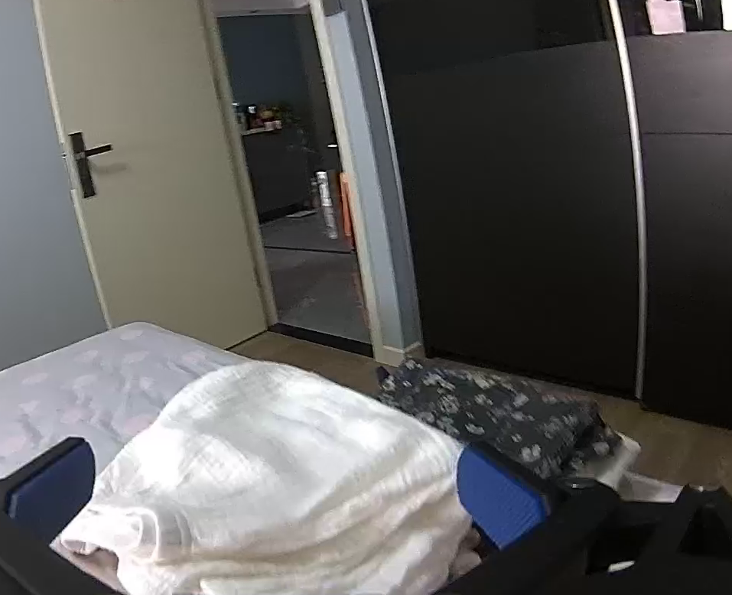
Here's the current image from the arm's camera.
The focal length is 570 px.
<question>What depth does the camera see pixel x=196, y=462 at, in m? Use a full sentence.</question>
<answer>Measured from the camera, pixel x=196, y=462 is 0.421 m away.</answer>
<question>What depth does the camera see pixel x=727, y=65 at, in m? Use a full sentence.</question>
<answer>Measured from the camera, pixel x=727, y=65 is 1.086 m away.</answer>
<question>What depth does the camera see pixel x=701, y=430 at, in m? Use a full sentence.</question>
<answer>Measured from the camera, pixel x=701, y=430 is 1.425 m away.</answer>
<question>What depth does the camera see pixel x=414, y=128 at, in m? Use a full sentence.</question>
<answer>Measured from the camera, pixel x=414, y=128 is 1.854 m away.</answer>
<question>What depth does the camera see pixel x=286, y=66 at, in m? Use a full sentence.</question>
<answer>Measured from the camera, pixel x=286, y=66 is 5.262 m away.</answer>
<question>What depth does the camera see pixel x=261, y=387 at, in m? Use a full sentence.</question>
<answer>Measured from the camera, pixel x=261, y=387 is 0.524 m away.</answer>
